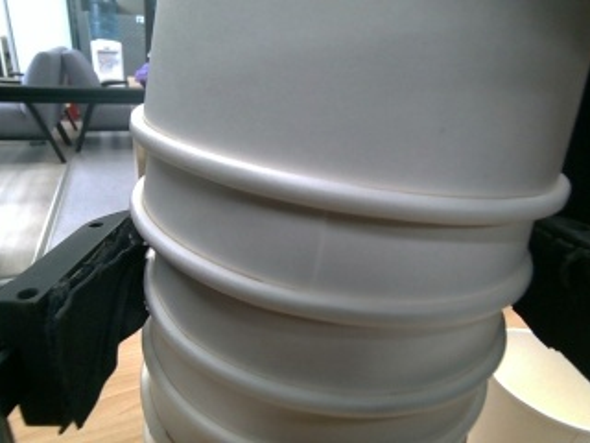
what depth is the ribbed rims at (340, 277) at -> Maybe 56 millimetres.
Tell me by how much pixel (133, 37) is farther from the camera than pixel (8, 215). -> Around 2101 millimetres, I think.
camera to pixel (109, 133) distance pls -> Looks like 3802 millimetres.
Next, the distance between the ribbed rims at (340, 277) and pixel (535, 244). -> It's about 54 millimetres.
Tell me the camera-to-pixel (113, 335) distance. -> Looks like 78 millimetres.
